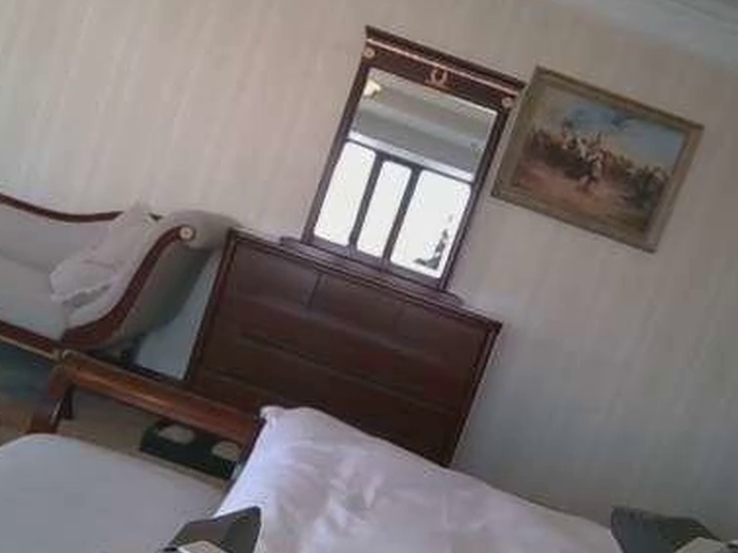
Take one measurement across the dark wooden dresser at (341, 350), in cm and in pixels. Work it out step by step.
Physical size ≈ 113.6 cm
Opposite edges: (208, 306), (473, 394)
Size in the image = √((473 - 208)² + (394 - 306)²) = 279 px
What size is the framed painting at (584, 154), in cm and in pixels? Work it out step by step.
Physical size ≈ 80.4 cm
Opposite edges: (512, 129), (677, 188)
Size in the image = √((677 - 512)² + (188 - 129)²) = 175 px
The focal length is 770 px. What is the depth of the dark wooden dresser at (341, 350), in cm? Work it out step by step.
Depth = focal length · physical size / size in the image = 770 · 113.6 / 279 = 313.5 cm
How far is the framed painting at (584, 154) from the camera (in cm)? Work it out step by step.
Depth = focal length · physical size / size in the image = 770 · 80.4 / 175 = 353.8 cm
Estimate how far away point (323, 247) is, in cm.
352.4
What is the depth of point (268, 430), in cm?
161.0
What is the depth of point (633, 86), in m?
3.457
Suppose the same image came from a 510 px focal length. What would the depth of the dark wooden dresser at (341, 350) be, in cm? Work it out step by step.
Depth = focal length · physical size / size in the image = 510 · 113.6 / 279 = 207.7 cm
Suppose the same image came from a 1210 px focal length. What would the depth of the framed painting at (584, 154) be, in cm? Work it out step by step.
Depth = focal length · physical size / size in the image = 1210 · 80.4 / 175 = 555.9 cm
